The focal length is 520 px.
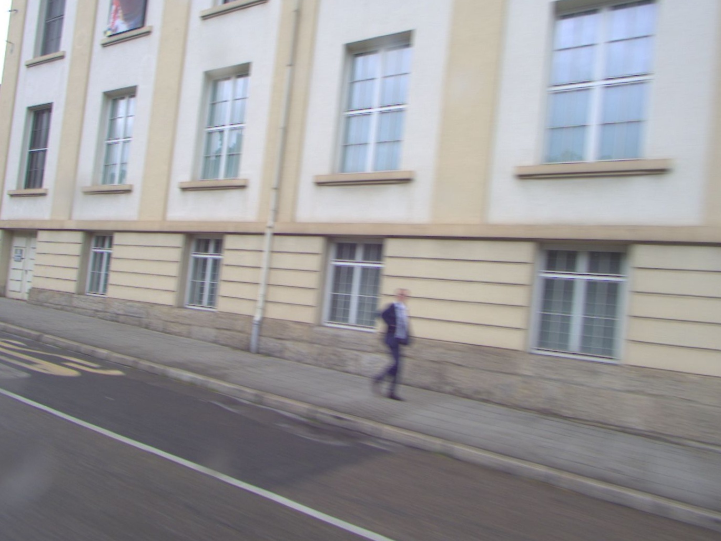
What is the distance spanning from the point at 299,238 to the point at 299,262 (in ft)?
1.80

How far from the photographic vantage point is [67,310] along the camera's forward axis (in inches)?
621

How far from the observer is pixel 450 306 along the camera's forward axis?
1028cm

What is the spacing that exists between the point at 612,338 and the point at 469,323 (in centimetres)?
242

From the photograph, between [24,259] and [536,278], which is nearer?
[536,278]

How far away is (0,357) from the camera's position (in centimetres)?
800

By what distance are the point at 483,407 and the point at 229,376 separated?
176 inches

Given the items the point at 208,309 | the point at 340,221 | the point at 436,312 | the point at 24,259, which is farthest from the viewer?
the point at 24,259

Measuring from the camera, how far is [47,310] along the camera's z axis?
52.1 ft

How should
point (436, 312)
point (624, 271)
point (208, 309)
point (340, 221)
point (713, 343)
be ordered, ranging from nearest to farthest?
1. point (713, 343)
2. point (624, 271)
3. point (436, 312)
4. point (340, 221)
5. point (208, 309)

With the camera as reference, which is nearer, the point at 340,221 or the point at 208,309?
the point at 340,221

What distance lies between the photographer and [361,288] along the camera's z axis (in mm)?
11723

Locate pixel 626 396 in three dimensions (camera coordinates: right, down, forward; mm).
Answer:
(4284, 1977, 8676)

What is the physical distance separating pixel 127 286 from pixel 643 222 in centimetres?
1288

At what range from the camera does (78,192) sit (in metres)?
16.5

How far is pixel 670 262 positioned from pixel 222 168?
1051 centimetres

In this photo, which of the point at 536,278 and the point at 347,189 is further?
the point at 347,189

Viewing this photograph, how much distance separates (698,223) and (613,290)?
1579 millimetres

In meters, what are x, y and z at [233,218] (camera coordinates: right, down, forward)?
(-3.30, -1.30, 13.27)

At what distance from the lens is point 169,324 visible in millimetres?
13639

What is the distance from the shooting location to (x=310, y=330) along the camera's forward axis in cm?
1156

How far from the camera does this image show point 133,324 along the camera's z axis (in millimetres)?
14313

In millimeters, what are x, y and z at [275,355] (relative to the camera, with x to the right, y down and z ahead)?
(-1996, 1904, 11918)
